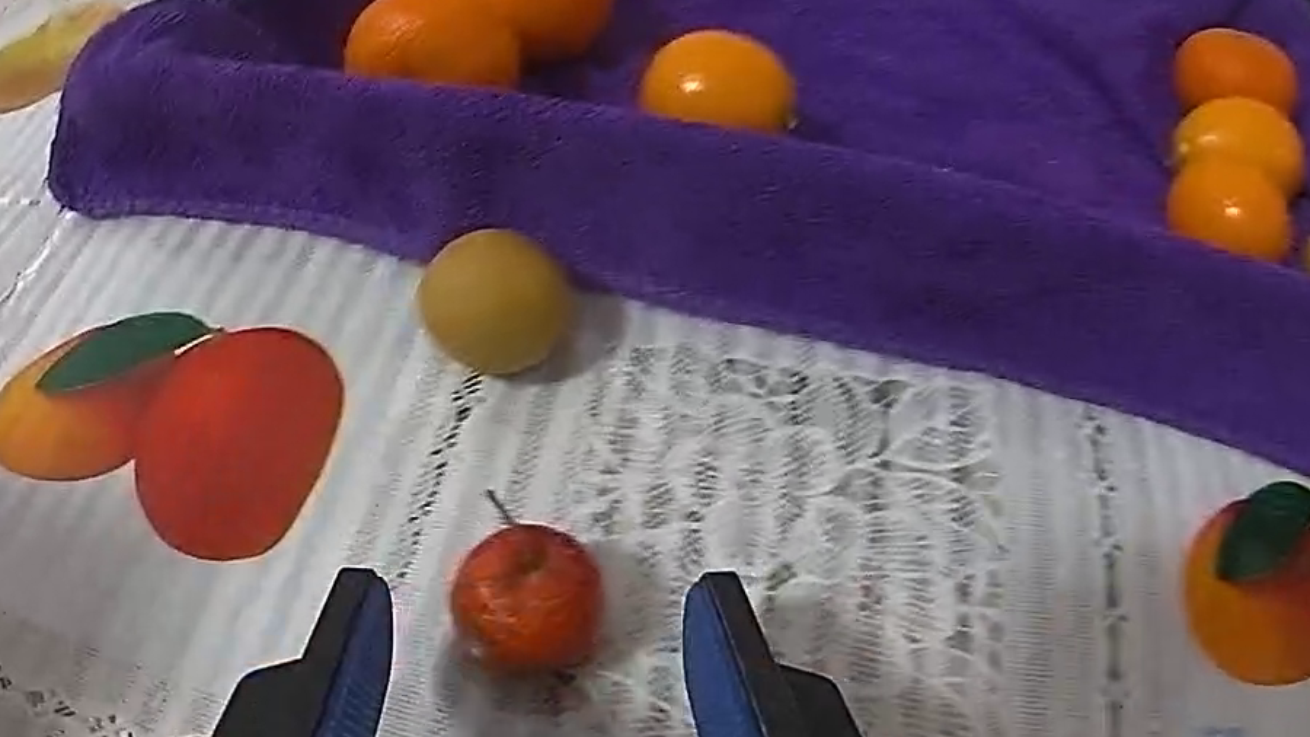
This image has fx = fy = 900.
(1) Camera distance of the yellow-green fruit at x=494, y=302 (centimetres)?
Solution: 15.7 centimetres
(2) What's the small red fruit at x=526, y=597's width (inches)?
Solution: 0.9 inches
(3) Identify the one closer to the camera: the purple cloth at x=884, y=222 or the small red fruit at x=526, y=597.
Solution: the small red fruit
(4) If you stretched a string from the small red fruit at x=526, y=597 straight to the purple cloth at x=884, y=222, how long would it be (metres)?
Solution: 0.091 metres
